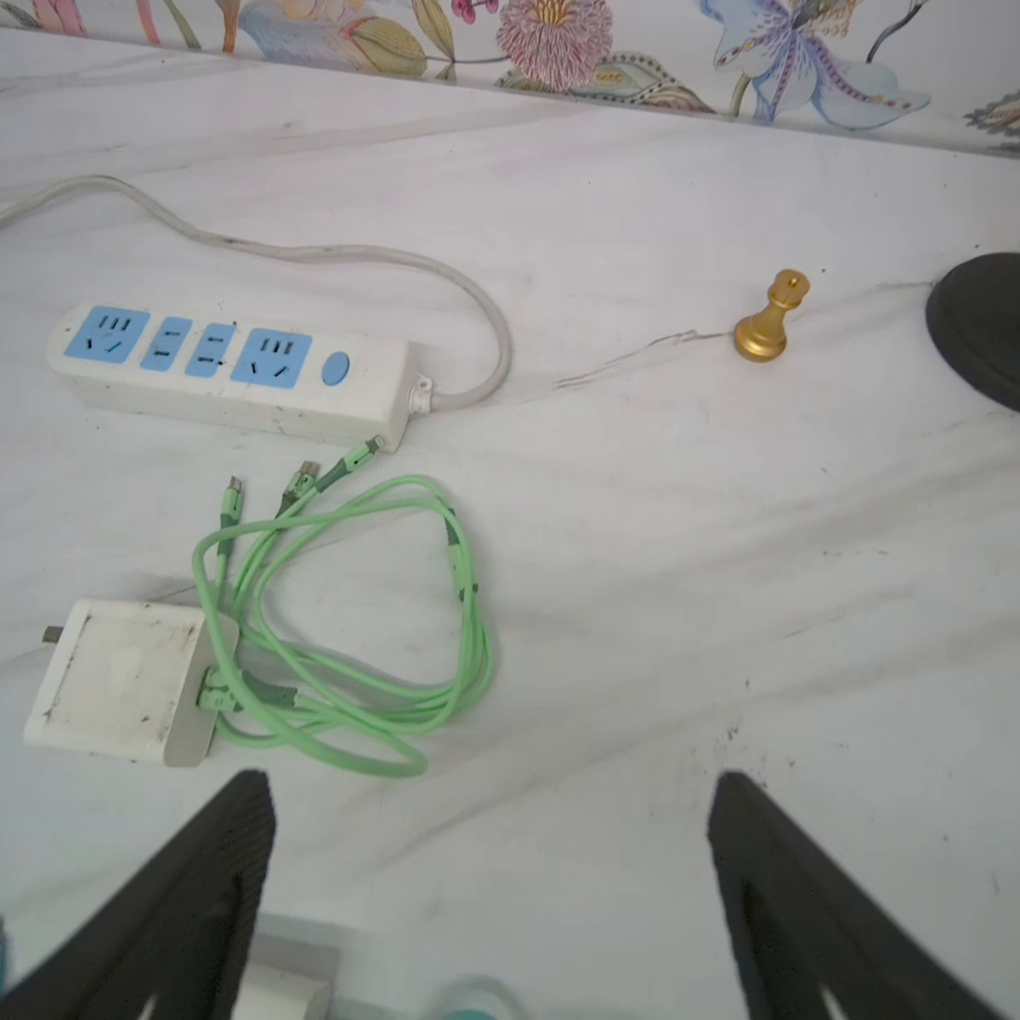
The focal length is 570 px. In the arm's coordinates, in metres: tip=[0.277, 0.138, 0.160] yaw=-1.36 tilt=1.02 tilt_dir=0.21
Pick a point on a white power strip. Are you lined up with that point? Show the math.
White power strip: at (218, 370)
Going straight down, the gripper lands at: (494, 847)
Error right in the image ≈ -0.144 m
Error up in the image ≈ 0.196 m
Image right, in the arm's axes = (cos(yaw), sin(yaw)) = (cos(-1.36), sin(-1.36)) = (0.209, -0.978)
Image up, in the arm's axes = (-sin(yaw), cos(yaw)) = (0.978, 0.209)
Move = error right * image right + error up * image up = -0.144 * (0.209, -0.978) + 0.196 * (0.978, 0.209) = (0.162, 0.182) m
Goal = tip + move = (0.277, 0.138) + (0.162, 0.182) = (0.439, 0.320) m
Distance to move = sqrt(0.162^2 + 0.182^2) = 0.244 m
Lined up (within 0.02 m)? 0.244 >= 0.02, so no
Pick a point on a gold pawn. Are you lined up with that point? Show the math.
Gold pawn: at (757, 337)
Going straight down, the gripper lands at: (494, 847)
Error right in the image ≈ 0.150 m
Error up in the image ≈ 0.236 m
Image right, in the arm's axes = (cos(yaw), sin(yaw)) = (cos(-1.36), sin(-1.36)) = (0.209, -0.978)
Image up, in the arm's axes = (-sin(yaw), cos(yaw)) = (0.978, 0.209)
Move = error right * image right + error up * image up = 0.150 * (0.209, -0.978) + 0.236 * (0.978, 0.209) = (0.262, -0.097) m
Goal = tip + move = (0.277, 0.138) + (0.262, -0.097) = (0.539, 0.041) m
Distance to move = sqrt(0.262^2 + (-0.097)^2) = 0.279 m
Lined up (within 0.02 m)? 0.279 >= 0.02, so no
